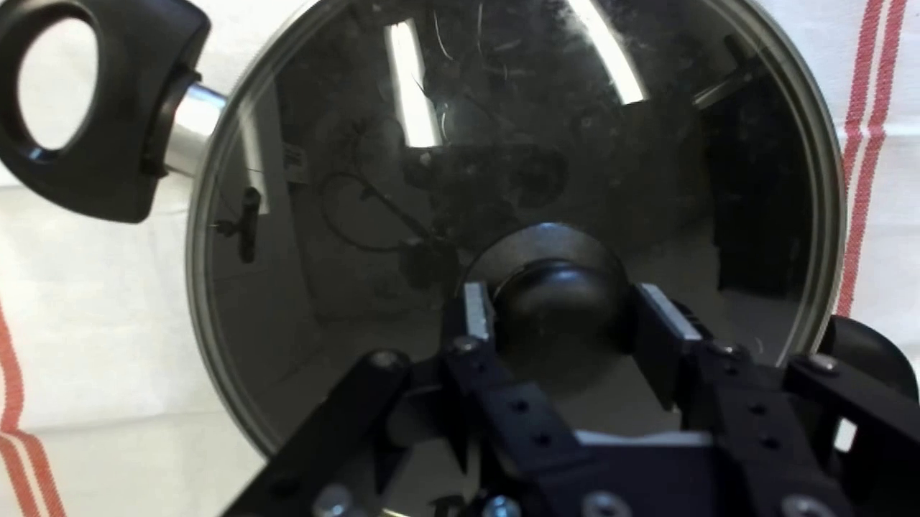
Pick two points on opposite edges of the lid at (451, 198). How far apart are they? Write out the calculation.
Actual size ≈ 24.9 cm
Edge pixels: (190, 244), (832, 132)
Apparent size = √((832 − 190)² + (244 − 132)²) = 652 px
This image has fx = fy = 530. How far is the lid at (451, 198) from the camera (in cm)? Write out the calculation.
Distance from the camera = focal length × actual size / apparent size = 530 × 24.9 / 652 = 20.2 cm
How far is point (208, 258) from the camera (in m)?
0.201
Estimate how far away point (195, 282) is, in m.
0.202
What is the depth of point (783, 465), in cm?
8.1
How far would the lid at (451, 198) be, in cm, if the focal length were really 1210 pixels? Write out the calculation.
Distance from the camera = focal length × actual size / apparent size = 1210 × 24.9 / 652 = 46.2 cm
